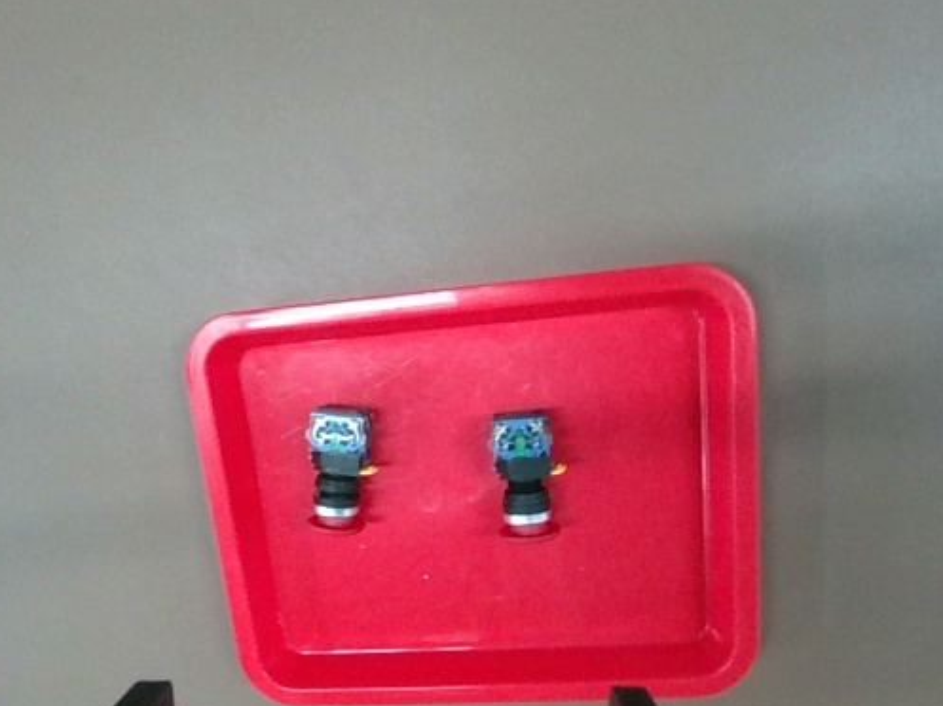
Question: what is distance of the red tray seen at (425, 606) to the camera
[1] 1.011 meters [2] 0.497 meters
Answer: [2]

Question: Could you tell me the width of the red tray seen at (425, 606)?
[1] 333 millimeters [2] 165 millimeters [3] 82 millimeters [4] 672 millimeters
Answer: [1]

